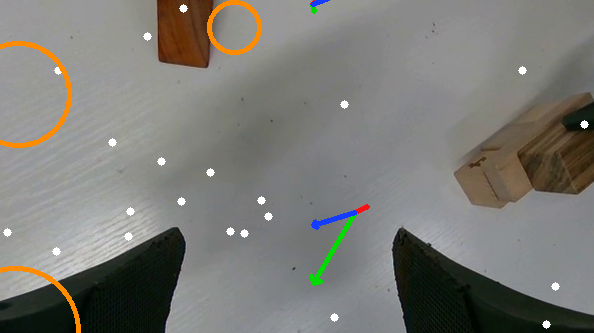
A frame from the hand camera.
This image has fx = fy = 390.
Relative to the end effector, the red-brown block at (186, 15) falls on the left.
